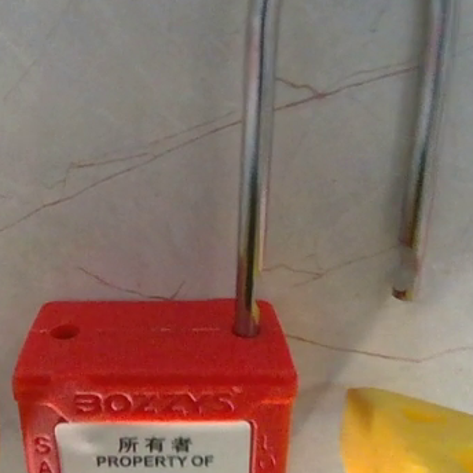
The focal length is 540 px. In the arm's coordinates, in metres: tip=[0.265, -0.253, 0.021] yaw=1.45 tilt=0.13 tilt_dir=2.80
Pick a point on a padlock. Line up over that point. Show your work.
Padlock: pixel (154, 404)
Spot straight below the gripper: (168, 419)
Offset right in the image ~ -0.003 m
Offset up in the image ~ 0.015 m
Image right, in the arm's axes = (cos(yaw), sin(yaw)) = (cos(1.45), sin(1.45)) = (0.121, 0.993)
Image up, in the arm's axes = (-sin(yaw), cos(yaw)) = (-0.993, 0.121)
Move = offset right * image right + offset up * image up = -0.003 * (0.121, 0.993) + 0.015 * (-0.993, 0.121) = (-0.015, -0.001) m
Target = tip + move = (0.265, -0.253) + (-0.015, -0.001) = (0.250, -0.254) m
Distance to move = sqrt((-0.015)**2 + (-0.001)**2) = 0.015 m
Lined up to begin with (within 0.02 m)? 0.015 < 0.02, so yes
